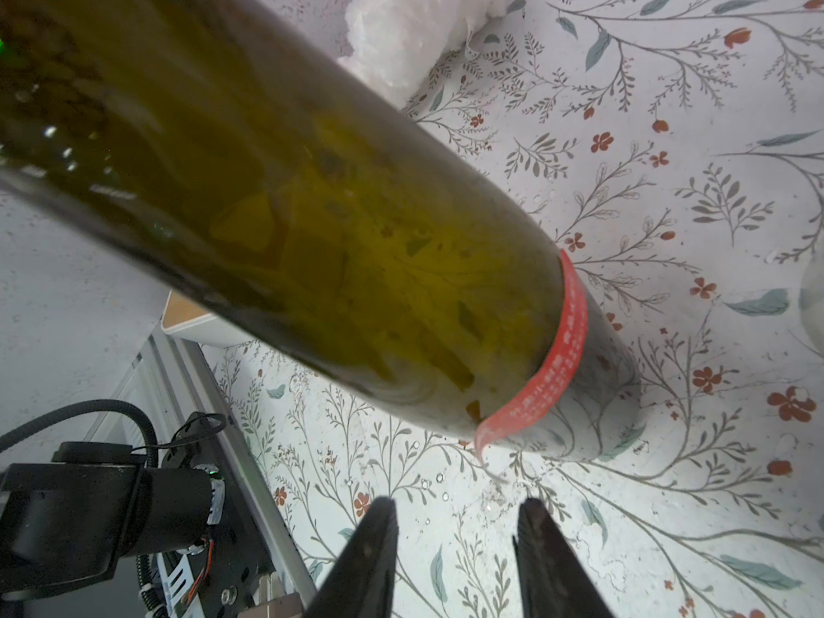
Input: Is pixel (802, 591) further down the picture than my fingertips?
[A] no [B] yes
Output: B
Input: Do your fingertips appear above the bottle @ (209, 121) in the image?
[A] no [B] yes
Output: A
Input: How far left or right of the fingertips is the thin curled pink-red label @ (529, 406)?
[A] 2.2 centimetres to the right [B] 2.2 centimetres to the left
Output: A
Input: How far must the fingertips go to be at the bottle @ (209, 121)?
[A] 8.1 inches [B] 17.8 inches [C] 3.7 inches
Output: C
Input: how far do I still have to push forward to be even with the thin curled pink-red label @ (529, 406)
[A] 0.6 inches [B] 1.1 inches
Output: B
